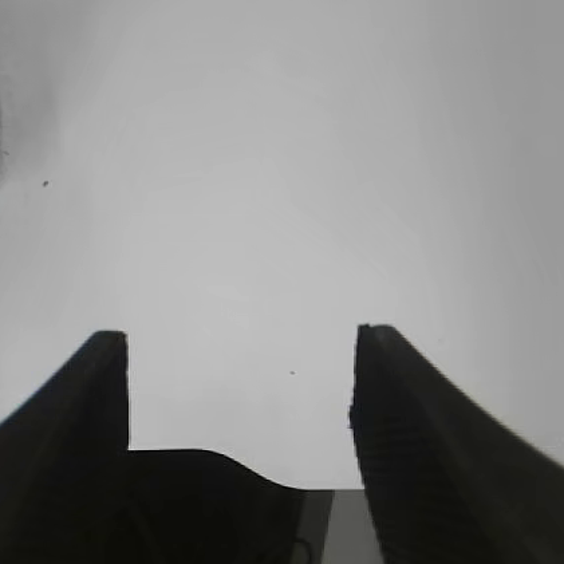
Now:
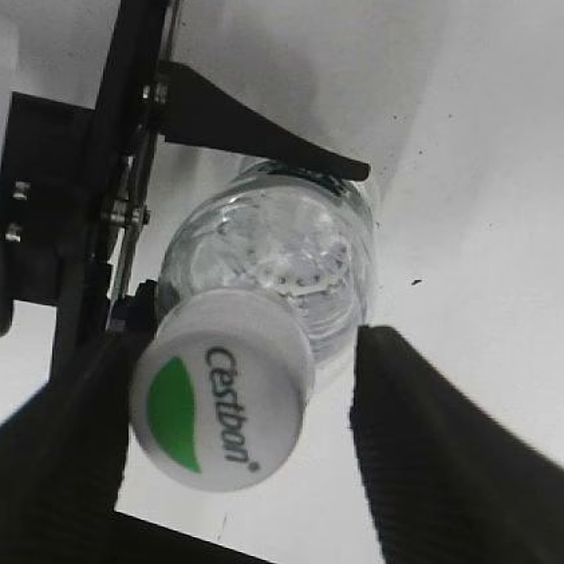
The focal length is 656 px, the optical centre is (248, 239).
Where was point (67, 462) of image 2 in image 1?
on the gripper
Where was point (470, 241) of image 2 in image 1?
[64, 139]
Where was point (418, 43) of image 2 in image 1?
out of view
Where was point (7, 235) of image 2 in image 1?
out of view
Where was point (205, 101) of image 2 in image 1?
out of view
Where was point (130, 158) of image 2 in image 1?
out of view
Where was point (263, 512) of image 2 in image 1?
hidden
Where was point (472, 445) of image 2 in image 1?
on the gripper
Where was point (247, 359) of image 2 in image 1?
out of view
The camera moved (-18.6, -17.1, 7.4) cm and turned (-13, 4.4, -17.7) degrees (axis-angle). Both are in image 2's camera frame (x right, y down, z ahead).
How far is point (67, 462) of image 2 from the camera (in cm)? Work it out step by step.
Same point in image 1: it moves with the camera, so can't triangulate
Estimated depth ≈ 8.5 cm
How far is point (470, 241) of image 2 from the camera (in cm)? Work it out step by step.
Same point in image 1: (64, 139)
Lens distortion: small
With the camera's turn undone = (64, 139) rotated by (13, -4.4, 17.7) degrees = (61, -90)
Shift in x = 61 − 470 = -409 px
Pixels from centre = 61 − 248 = -187 px
Depth = (focal length × move right − pixels from centre × move ahead) ÷ shift = (656 × (-18.6) − (-187) × 7.4) ÷ (-409) = (-12201.6 − (-1383.8)) ÷ (-409) = -10817.8 ÷ (-409) = 26.4 cm
